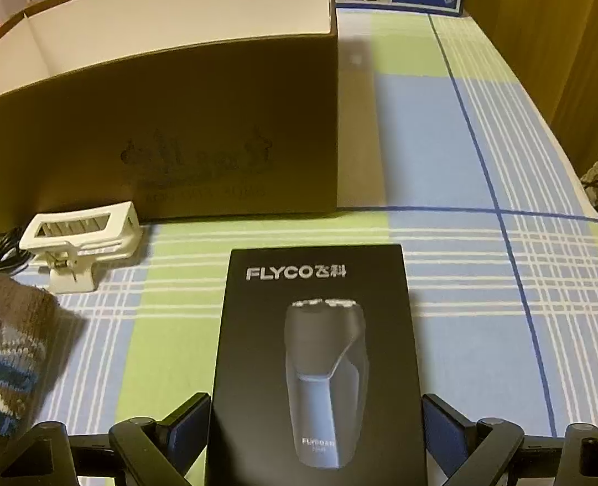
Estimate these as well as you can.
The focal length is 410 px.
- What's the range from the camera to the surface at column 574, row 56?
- 0.574 m
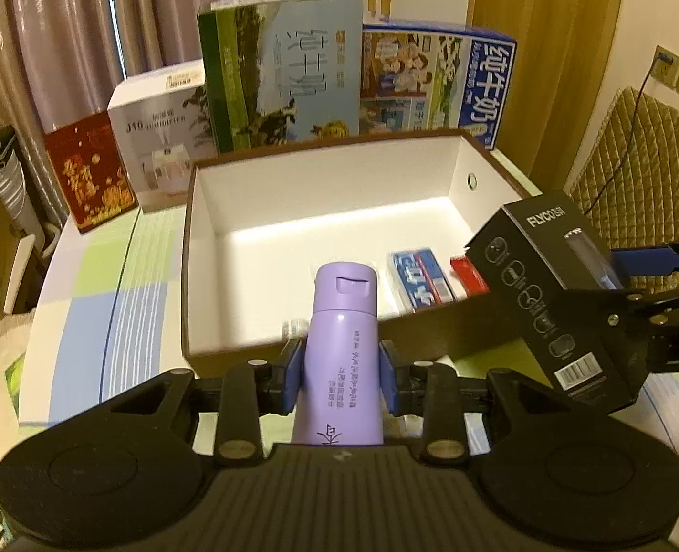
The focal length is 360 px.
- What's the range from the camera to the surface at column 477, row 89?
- 0.505 m
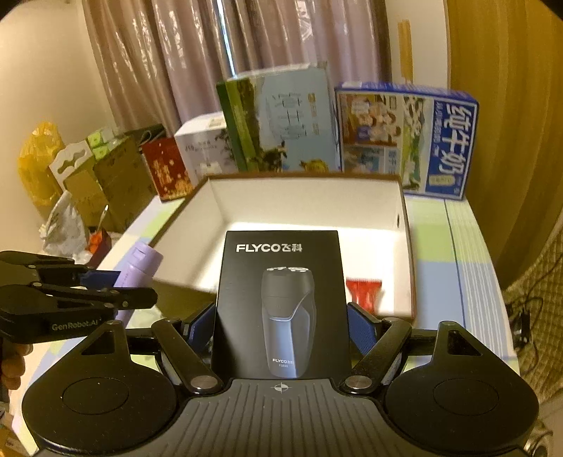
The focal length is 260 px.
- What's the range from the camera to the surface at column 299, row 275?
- 0.142 m
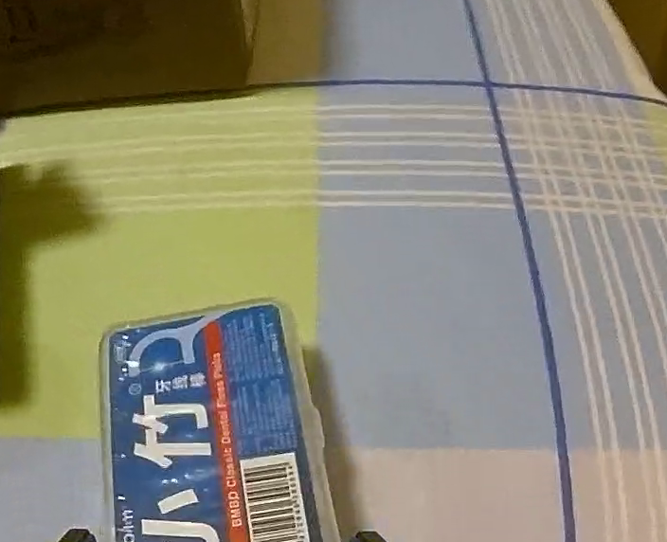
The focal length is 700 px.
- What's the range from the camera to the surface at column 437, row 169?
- 0.275 m
